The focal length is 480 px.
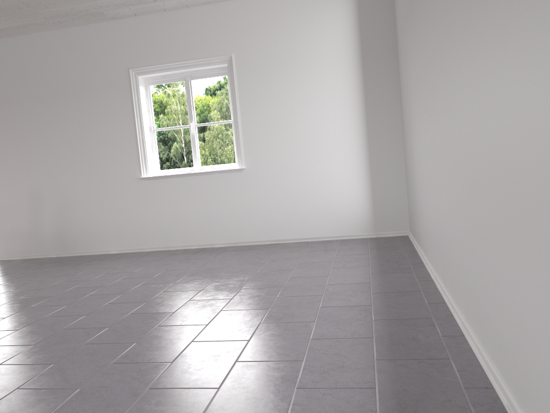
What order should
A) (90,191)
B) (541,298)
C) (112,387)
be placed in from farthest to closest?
(90,191) → (112,387) → (541,298)

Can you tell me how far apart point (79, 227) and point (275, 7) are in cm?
337

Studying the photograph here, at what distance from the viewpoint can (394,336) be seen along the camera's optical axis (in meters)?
2.24

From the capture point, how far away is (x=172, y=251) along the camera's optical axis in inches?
210

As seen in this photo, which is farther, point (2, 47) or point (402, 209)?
point (2, 47)

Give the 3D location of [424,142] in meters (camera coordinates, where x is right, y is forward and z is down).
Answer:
(1.02, 3.26, -0.44)

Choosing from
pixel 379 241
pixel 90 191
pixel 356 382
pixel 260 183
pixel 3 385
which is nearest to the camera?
pixel 356 382

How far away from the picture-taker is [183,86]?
5.49 meters

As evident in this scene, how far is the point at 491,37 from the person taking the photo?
4.80 feet

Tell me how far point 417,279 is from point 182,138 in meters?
3.36

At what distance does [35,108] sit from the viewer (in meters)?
5.63

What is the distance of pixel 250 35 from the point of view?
509cm

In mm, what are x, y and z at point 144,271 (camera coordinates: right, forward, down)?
(-1197, 4378, 595)

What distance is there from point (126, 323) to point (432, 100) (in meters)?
2.22

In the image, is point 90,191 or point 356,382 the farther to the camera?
point 90,191

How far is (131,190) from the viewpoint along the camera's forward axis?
5514 millimetres

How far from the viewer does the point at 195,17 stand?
17.0ft

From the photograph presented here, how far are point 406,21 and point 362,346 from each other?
2704mm

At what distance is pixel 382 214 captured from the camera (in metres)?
5.02

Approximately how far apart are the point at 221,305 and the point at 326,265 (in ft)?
3.82

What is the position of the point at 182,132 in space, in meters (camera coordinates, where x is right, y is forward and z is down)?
(-1.07, 5.55, -0.86)

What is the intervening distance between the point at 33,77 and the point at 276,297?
4330 millimetres

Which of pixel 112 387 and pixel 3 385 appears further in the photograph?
pixel 3 385
